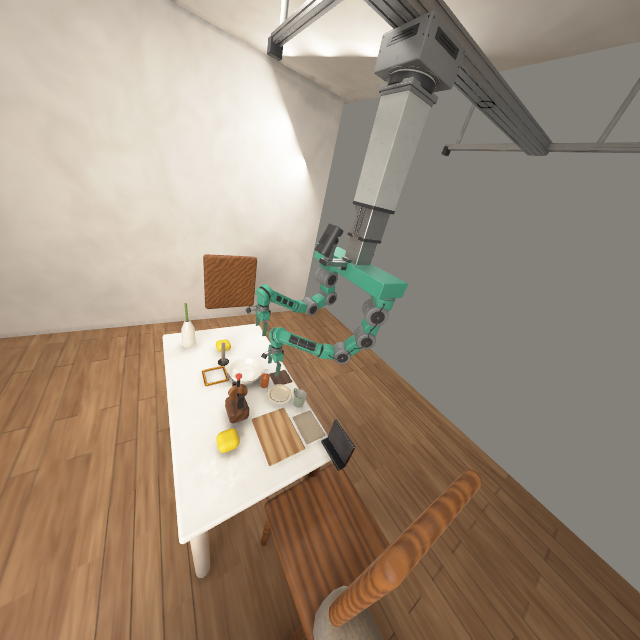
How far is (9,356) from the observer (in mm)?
1999

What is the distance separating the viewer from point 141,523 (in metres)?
1.295

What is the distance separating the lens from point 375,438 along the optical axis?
209.7cm

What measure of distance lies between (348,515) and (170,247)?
285.6 cm

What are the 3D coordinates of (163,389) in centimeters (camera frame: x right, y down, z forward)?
(-143.0, 63.5, 205.2)

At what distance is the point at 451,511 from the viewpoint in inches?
22.90

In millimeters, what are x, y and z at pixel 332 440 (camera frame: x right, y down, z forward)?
(64, 612, 1141)

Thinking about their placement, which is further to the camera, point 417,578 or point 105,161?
point 105,161

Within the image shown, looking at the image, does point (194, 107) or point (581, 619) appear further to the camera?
point (194, 107)

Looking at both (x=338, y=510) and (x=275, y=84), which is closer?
(x=338, y=510)

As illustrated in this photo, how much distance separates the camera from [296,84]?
229.8cm

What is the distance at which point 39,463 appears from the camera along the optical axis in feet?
4.668

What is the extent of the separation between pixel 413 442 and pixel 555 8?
9.358 feet

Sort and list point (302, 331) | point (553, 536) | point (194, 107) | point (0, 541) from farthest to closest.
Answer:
point (302, 331) → point (194, 107) → point (553, 536) → point (0, 541)

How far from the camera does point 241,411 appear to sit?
44.68 inches

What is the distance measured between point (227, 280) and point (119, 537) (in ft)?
5.678

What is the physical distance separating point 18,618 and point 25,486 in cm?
63.5

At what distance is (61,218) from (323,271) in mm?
2383

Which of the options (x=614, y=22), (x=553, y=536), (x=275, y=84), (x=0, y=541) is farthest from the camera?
(x=275, y=84)

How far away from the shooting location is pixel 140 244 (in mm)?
2318

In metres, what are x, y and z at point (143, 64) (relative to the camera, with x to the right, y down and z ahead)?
(-1.375, -1.991, 1.749)

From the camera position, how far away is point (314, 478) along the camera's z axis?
4.099 ft

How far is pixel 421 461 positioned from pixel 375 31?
10.596 feet
